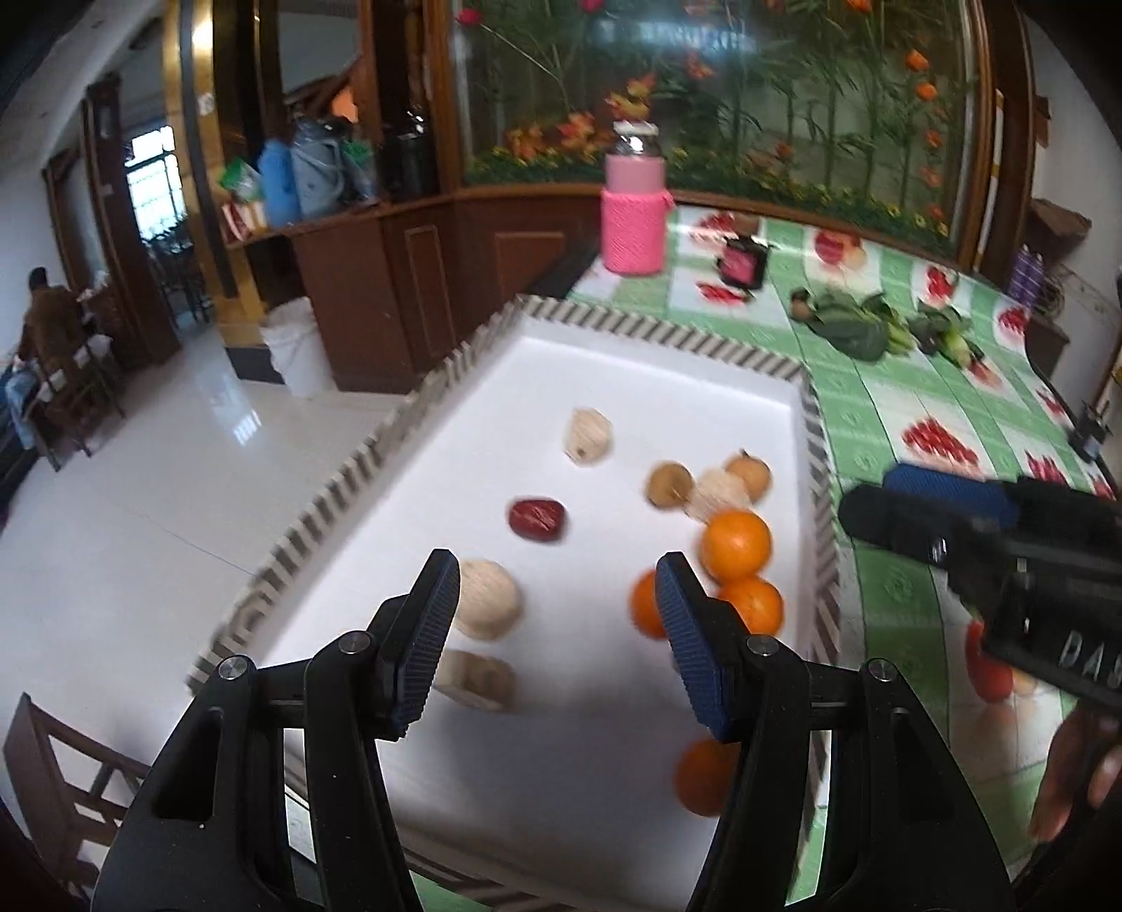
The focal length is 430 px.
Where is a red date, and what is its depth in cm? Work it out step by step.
Pixel: (539, 520)
Edges: (508, 520), (565, 520)
Size in pixels = 565 − 508 = 57 px
Real size ≈ 2.7 cm
Depth = focal length × real size / size in pixels = 430 × 2.7 / 57 = 20.4 cm
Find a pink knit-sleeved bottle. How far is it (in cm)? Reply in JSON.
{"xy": [637, 200], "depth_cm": 41.0}
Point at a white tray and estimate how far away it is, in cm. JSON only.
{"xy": [551, 799], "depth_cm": 12.0}
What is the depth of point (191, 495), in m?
1.236
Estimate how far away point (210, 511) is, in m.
1.182
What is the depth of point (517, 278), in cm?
136.7
